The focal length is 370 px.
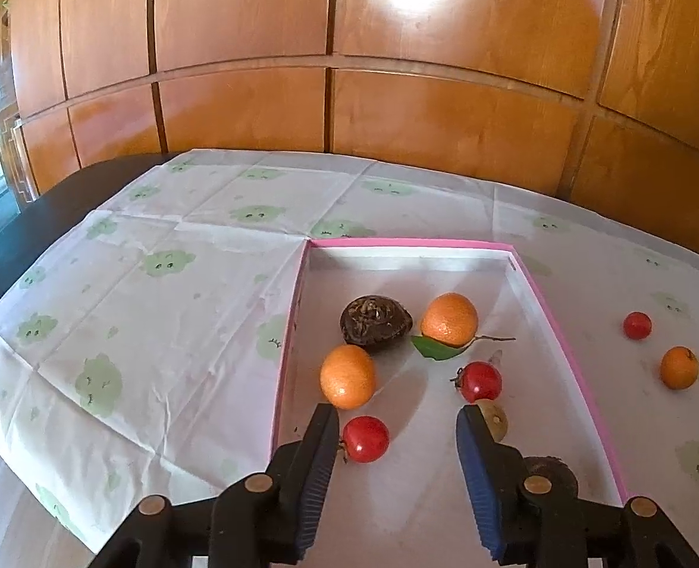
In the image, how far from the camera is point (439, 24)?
407 millimetres

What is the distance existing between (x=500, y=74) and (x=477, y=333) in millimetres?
388

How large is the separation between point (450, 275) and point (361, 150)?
332 millimetres

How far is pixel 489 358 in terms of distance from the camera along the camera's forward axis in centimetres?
24.8

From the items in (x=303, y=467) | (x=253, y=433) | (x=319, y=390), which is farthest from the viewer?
(x=319, y=390)

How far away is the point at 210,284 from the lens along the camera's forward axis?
1.061 ft

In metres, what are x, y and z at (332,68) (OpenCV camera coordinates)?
(-0.036, -0.338, 0.503)

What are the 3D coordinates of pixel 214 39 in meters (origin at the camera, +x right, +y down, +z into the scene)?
(-0.250, -0.430, 0.506)

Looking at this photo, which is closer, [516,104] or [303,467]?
[303,467]

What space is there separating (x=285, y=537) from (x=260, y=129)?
645 mm

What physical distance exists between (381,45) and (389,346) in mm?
445

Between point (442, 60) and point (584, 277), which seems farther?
point (442, 60)

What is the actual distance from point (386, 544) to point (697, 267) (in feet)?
1.956

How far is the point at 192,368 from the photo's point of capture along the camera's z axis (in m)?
0.249

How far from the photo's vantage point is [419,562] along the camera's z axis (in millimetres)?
144

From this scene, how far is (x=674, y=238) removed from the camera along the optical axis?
44.0 centimetres

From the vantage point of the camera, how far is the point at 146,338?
0.272m

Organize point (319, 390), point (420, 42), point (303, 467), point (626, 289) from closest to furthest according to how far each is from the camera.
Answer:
point (303, 467) → point (319, 390) → point (626, 289) → point (420, 42)

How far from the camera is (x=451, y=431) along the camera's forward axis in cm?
20.5

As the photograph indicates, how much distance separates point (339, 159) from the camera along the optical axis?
54.7 centimetres

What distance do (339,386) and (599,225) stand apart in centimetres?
45.1

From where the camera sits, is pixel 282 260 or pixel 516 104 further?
pixel 516 104

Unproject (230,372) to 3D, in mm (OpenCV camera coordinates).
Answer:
(-86, 61, 247)
